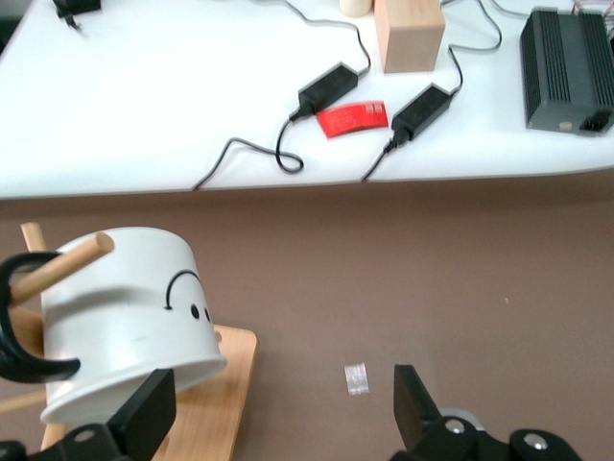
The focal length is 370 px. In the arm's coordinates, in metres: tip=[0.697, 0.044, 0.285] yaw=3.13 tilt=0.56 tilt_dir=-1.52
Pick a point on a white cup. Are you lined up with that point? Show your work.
White cup: at (129, 314)
Spot straight below the gripper: (314, 404)
Error right in the picture ≈ -0.081 m
Error up in the picture ≈ 0.031 m
Picture right, in the arm's axes = (cos(yaw), sin(yaw)) = (cos(3.13), sin(3.13)) = (-1.000, 0.012)
Picture up, in the arm's axes = (-sin(yaw), cos(yaw)) = (-0.012, -1.000)
Move = error right × picture right + error up × picture up = -0.081 × (-1.000, 0.012) + 0.031 × (-0.012, -1.000) = (0.081, -0.032) m
Target = tip + move = (0.697, 0.044) + (0.081, -0.032) = (0.778, 0.012) m
Length of the move = √(0.081² + (-0.032)²) = 0.087 m
Lined up (within 0.02 m)? 0.087 ≥ 0.02, so no
